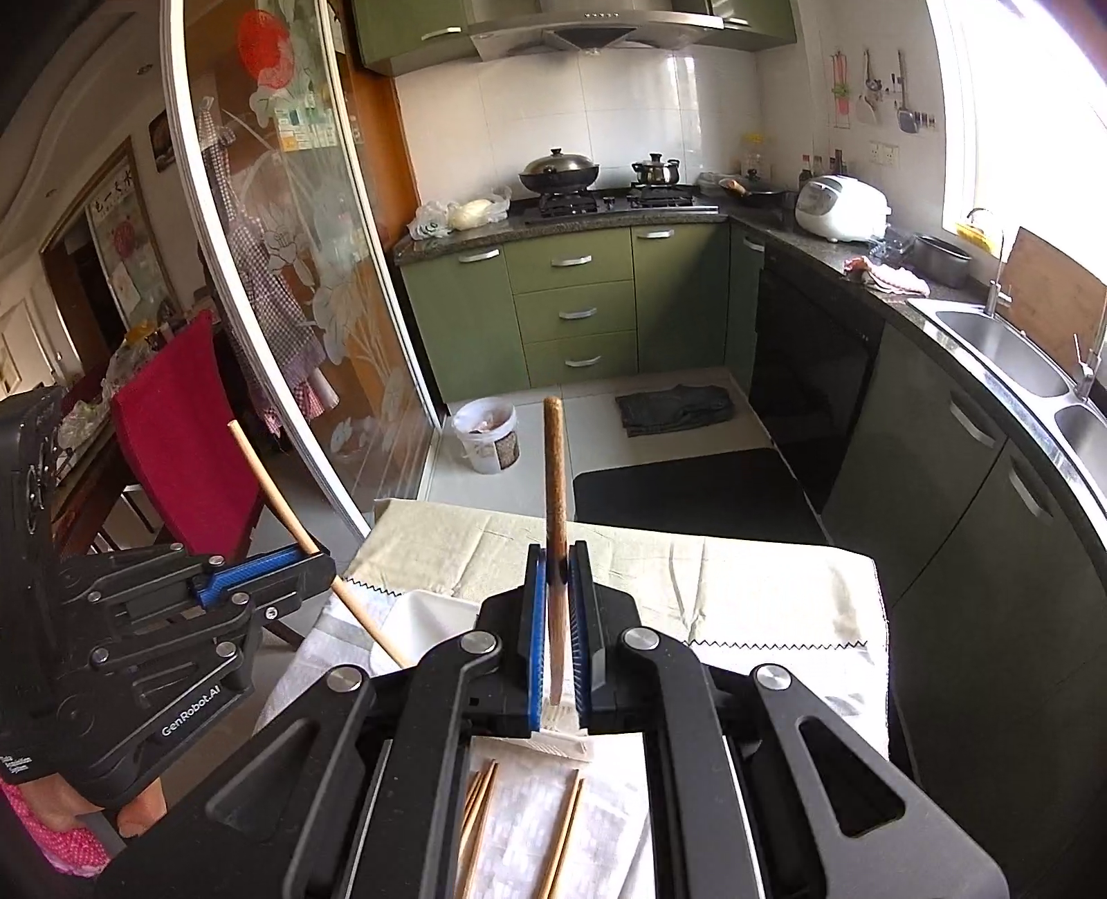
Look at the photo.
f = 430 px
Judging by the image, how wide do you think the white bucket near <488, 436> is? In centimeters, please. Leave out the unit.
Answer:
24
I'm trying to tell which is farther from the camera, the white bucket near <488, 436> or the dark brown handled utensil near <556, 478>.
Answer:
white bucket
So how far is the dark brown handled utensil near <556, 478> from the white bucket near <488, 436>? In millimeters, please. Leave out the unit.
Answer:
1384
